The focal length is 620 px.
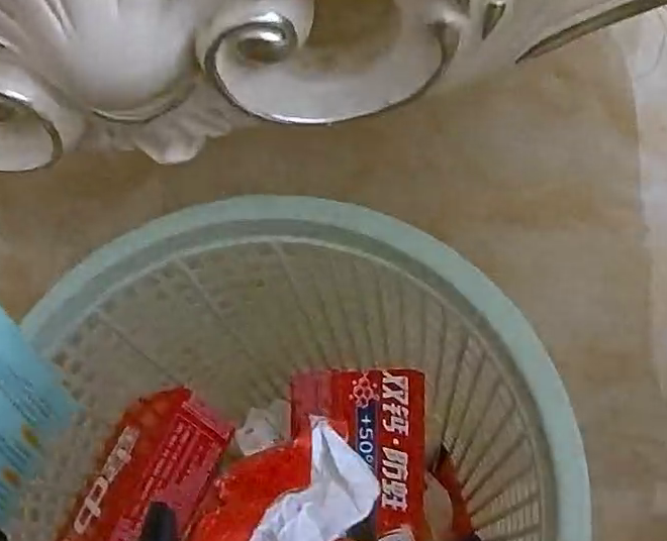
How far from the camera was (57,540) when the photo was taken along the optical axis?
0.254 metres

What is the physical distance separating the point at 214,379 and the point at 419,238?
16.4cm

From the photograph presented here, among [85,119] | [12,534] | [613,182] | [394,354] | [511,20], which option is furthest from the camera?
[613,182]

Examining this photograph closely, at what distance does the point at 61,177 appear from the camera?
623 mm

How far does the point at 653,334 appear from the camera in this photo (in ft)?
1.374

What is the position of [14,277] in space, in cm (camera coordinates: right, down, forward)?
(-32.4, -0.1, 57.5)

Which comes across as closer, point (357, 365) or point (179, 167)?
point (357, 365)

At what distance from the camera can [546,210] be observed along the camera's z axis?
18.99 inches

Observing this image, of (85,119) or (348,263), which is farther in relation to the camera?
(348,263)

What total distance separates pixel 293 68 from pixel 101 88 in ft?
0.192

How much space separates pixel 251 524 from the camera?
0.296 ft

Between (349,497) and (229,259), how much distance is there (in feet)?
0.589

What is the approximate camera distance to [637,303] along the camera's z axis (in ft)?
1.418

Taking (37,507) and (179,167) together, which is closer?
(37,507)

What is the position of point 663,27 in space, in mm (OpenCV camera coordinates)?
(347, -263, 548)

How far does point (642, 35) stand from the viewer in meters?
0.548

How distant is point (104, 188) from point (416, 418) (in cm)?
45.1

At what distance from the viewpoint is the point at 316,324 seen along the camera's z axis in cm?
30.6

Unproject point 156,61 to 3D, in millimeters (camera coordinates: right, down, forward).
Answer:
(-50, -63, 170)

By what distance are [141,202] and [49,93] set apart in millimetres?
403

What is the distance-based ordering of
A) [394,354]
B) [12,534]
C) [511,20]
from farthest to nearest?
[394,354] > [12,534] > [511,20]

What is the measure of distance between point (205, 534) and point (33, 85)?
158 mm

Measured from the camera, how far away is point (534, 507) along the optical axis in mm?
193
